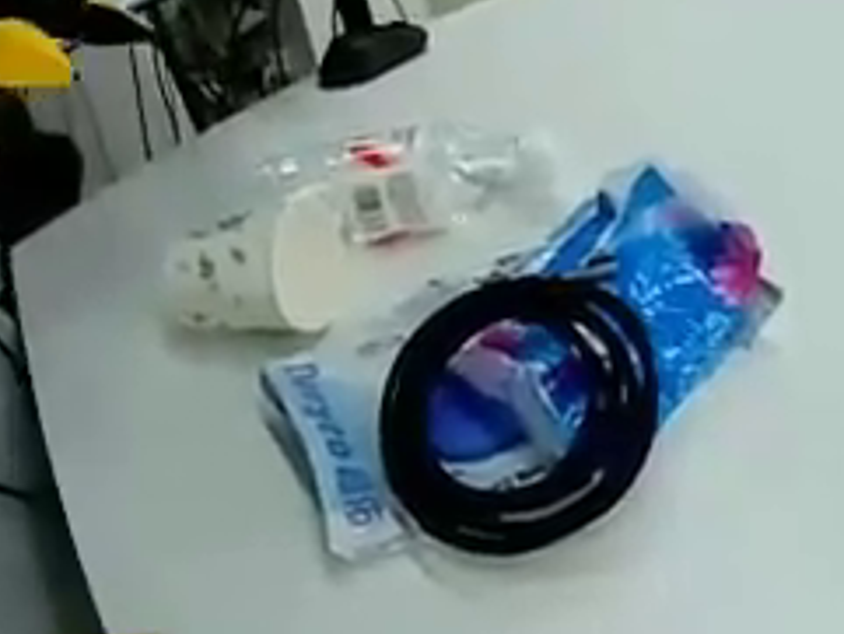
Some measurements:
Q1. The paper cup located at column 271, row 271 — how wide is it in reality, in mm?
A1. ~57mm

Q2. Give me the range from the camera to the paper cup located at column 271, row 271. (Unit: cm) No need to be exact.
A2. ~34cm

